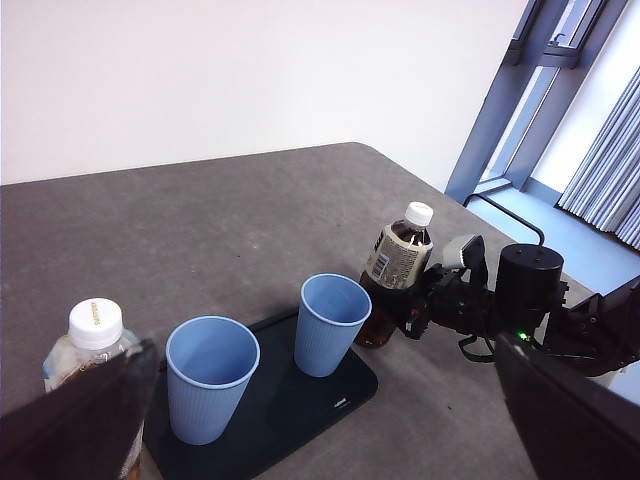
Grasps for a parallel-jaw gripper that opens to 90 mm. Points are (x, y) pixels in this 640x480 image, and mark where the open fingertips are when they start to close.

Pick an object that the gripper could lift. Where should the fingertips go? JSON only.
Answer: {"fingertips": [[292, 319], [367, 335]]}

